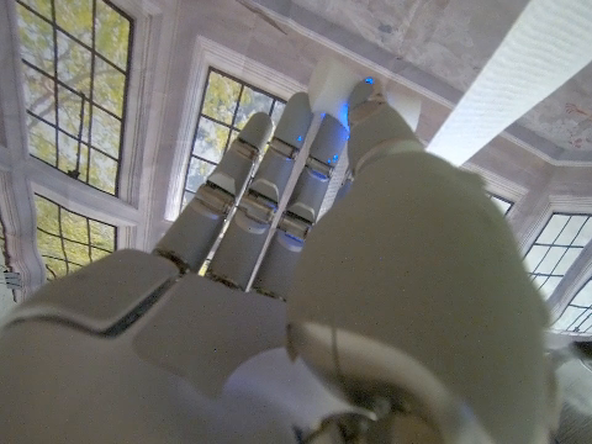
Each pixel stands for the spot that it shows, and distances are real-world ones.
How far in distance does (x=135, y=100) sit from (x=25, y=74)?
0.17 meters

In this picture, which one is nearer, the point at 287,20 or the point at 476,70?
the point at 287,20

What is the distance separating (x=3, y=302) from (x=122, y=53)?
3.127ft

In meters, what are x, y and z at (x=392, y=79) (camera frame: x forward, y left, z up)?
(0.462, -0.156, 0.213)

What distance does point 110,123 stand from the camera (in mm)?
454

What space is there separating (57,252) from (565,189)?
1.10 meters

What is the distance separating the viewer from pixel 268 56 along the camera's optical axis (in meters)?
0.43

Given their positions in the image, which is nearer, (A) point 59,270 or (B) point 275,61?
(B) point 275,61

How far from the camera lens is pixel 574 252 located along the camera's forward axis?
67.4 centimetres

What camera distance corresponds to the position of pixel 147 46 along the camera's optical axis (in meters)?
0.41

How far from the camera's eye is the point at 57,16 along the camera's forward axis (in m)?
0.39

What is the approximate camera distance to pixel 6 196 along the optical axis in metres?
0.52

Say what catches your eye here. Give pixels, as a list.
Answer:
- bandage (535,74)

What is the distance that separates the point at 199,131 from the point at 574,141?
0.71m

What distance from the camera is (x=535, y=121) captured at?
53.5 centimetres

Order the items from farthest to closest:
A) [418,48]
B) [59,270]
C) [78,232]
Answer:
[59,270], [78,232], [418,48]

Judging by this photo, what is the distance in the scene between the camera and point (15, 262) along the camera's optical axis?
1.977 feet

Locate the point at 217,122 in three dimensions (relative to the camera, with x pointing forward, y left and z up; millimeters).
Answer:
(460, 133, 154)
